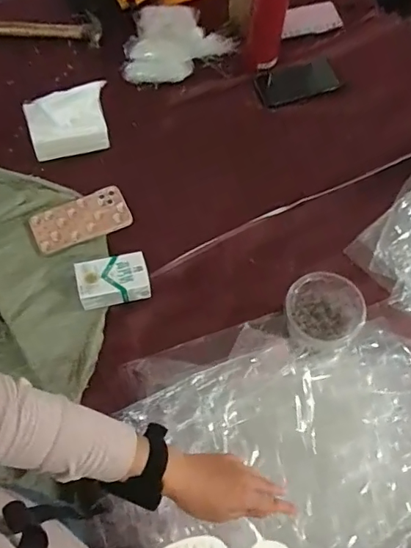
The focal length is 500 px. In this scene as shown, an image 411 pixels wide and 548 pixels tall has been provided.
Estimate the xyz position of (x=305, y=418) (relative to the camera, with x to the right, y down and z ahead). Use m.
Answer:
(0.135, 0.196, 0.644)

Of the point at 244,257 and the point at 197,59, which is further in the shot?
the point at 197,59

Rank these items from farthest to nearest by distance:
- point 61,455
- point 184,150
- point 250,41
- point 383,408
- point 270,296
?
point 250,41 > point 184,150 > point 270,296 > point 383,408 > point 61,455

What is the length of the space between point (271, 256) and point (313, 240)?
7.6cm

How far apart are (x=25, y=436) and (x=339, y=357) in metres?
0.47

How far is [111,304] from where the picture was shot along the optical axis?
0.77m

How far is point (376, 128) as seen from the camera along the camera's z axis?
3.152 feet

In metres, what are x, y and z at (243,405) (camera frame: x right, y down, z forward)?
(0.054, 0.187, 0.679)

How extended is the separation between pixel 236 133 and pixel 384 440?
1.895 ft

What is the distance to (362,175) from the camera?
0.90 meters

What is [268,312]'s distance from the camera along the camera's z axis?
0.78 m

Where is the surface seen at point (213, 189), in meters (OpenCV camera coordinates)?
(0.014, -0.138, 0.889)

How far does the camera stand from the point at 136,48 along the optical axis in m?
0.95

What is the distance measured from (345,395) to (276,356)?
11.3 cm

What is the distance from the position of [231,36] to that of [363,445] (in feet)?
2.61

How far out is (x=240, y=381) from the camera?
0.70m

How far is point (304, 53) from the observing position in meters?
1.03

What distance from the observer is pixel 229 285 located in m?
0.80

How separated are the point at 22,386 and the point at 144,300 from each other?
380 millimetres

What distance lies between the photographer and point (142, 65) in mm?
965

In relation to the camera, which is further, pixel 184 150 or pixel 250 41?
pixel 250 41

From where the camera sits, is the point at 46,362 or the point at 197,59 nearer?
the point at 46,362

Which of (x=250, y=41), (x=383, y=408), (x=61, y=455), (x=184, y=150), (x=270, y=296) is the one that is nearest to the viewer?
(x=61, y=455)
